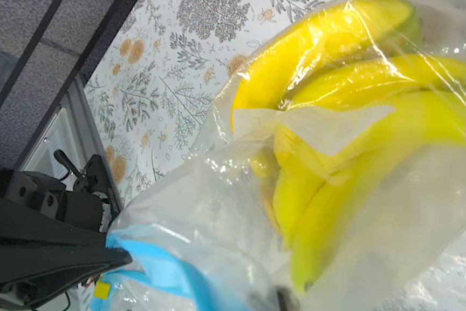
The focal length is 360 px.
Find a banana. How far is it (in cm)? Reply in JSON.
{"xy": [341, 29], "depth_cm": 24.9}
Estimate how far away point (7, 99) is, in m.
0.66
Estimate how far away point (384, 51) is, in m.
0.24
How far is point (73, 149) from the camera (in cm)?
61.9
